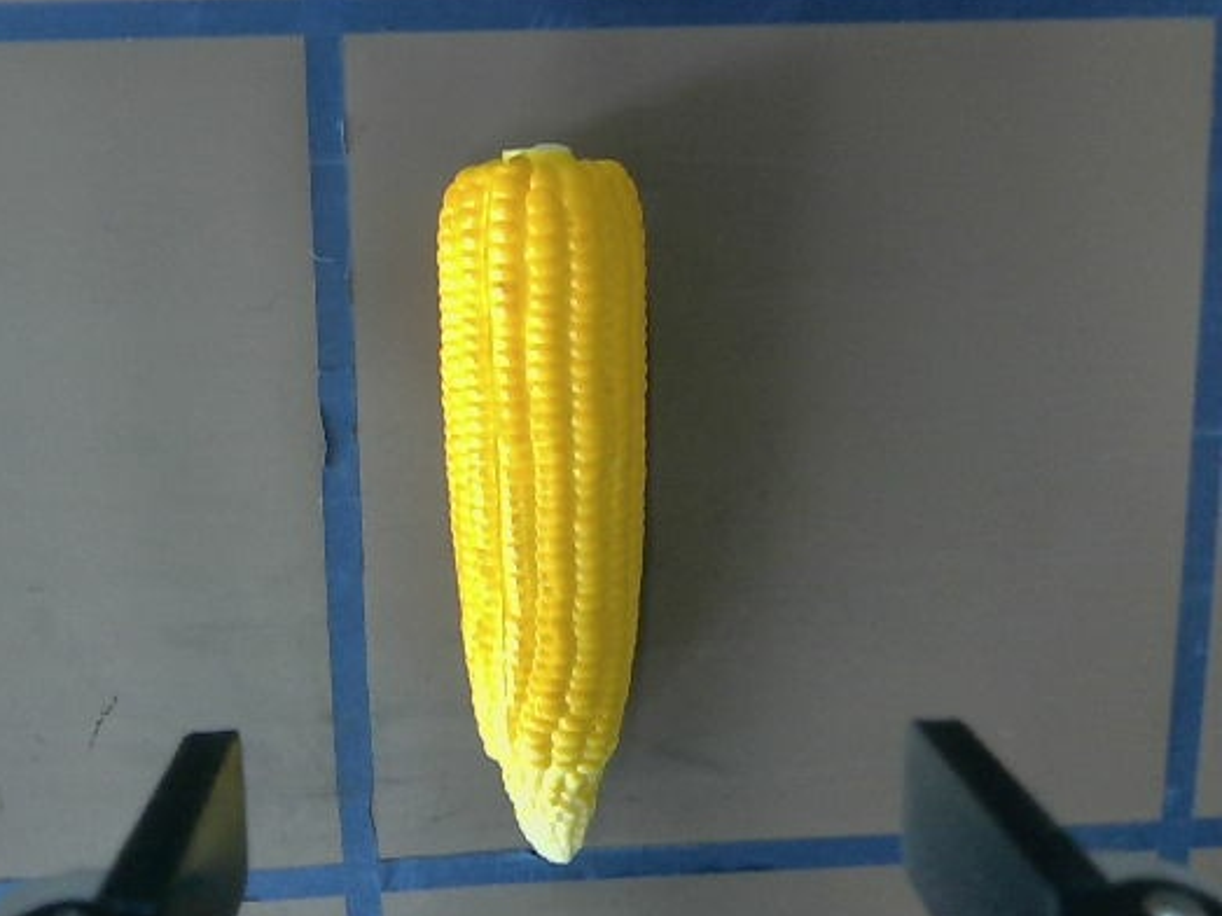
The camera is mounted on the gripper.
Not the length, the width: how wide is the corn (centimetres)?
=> 4.8 centimetres
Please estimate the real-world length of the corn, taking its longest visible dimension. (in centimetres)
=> 18.5 centimetres
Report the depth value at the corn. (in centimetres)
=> 25.4 centimetres
